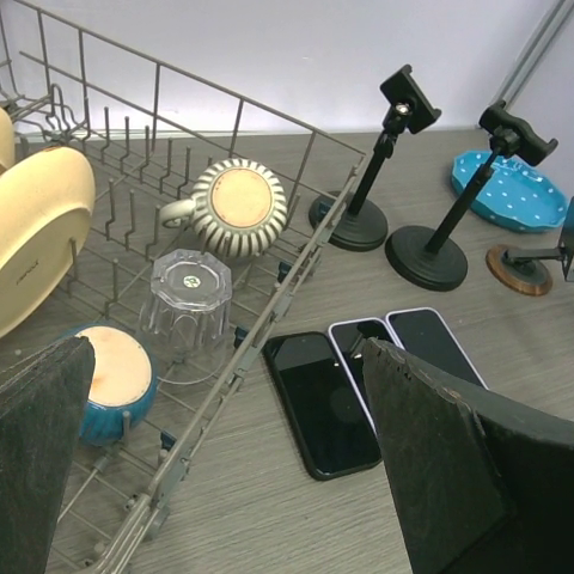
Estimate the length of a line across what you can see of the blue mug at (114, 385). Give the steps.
Physical size ≈ 7.8 cm
Endpoints: (106, 326), (122, 437)
Size in the image = √((122 − 106)² + (437 − 326)²) = 112 px
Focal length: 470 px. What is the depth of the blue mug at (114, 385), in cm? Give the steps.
Distance from the camera = focal length × physical size / size in the image = 470 × 7.8 / 112 = 32.7 cm
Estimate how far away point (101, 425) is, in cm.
30.5
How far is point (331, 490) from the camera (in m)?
0.409
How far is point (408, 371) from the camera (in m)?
0.112
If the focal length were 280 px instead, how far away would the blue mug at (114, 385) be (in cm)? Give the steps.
Distance from the camera = focal length × physical size / size in the image = 280 × 7.8 / 112 = 19.5 cm
